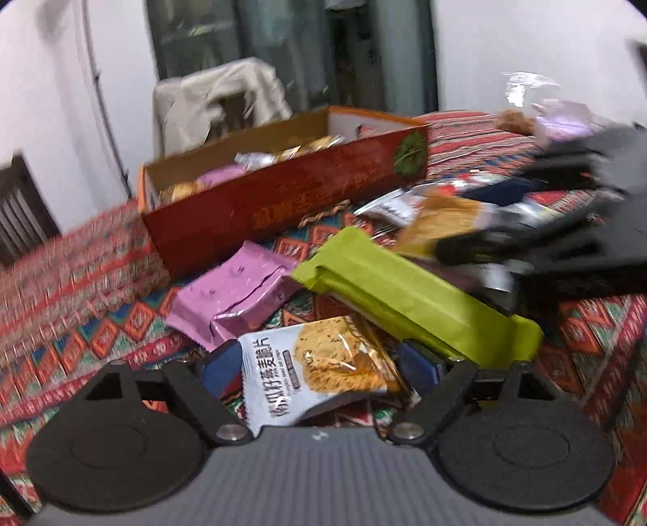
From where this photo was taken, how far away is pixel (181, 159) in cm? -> 39.3 cm.
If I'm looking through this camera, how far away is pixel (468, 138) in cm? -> 50.1 cm.
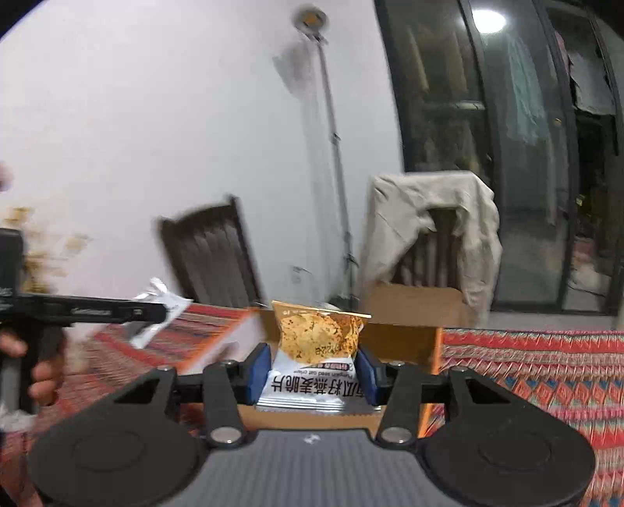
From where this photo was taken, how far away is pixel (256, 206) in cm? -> 132.9 cm.
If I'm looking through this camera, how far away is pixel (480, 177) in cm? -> 150.1 cm.
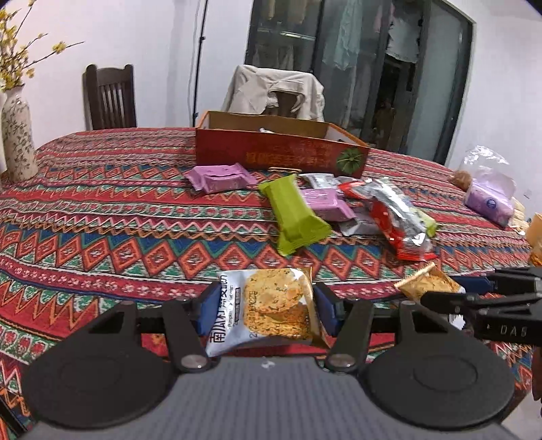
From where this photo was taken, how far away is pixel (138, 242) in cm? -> 24.1 cm.
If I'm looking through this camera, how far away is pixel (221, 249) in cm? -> 25.2 cm.
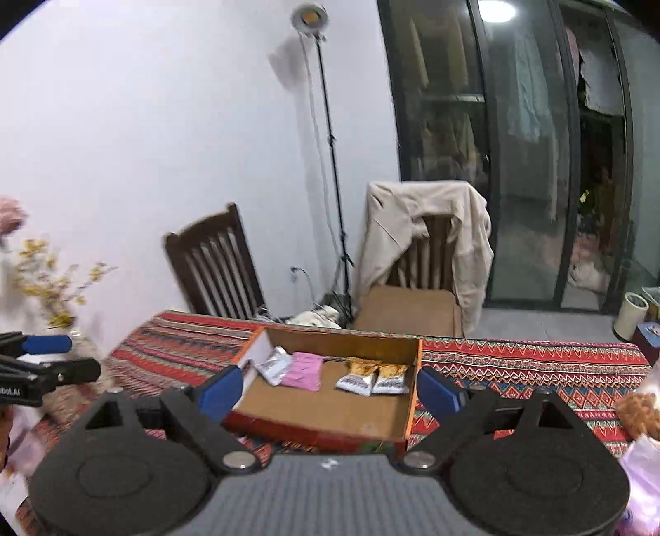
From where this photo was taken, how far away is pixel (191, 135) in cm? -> 94.3 cm.
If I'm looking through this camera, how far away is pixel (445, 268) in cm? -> 121.6 cm.
